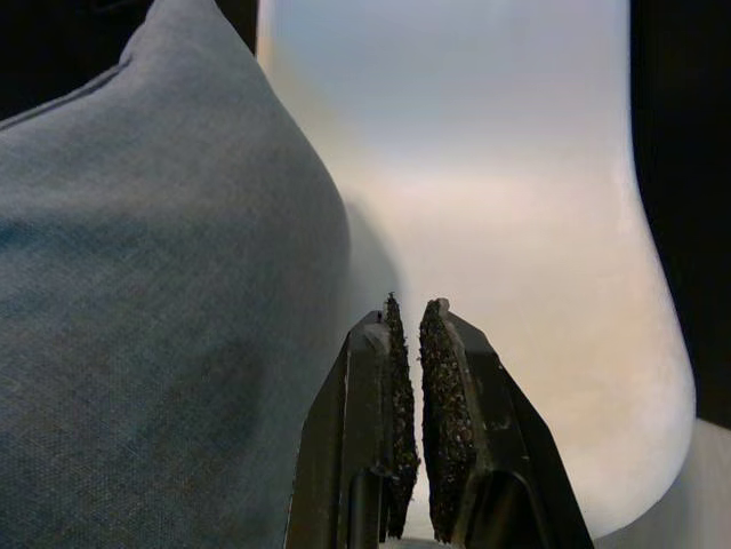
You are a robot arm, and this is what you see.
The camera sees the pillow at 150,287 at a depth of 17 cm.
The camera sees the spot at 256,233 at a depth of 22 cm.
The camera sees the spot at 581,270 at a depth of 42 cm.
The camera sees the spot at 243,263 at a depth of 21 cm.
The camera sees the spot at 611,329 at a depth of 37 cm.
